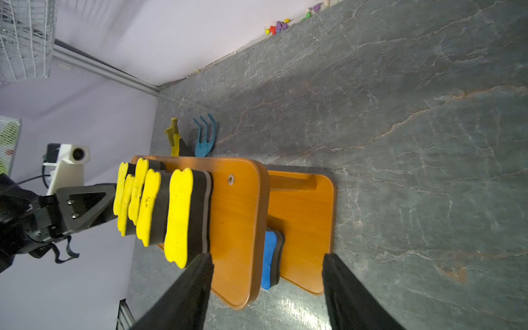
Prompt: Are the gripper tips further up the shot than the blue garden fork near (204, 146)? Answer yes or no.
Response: no

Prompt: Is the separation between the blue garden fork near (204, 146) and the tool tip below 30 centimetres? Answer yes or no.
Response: no

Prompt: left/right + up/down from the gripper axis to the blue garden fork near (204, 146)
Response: left: 14.5 centimetres; down: 7.7 centimetres

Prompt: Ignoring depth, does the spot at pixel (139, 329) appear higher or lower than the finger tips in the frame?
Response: lower

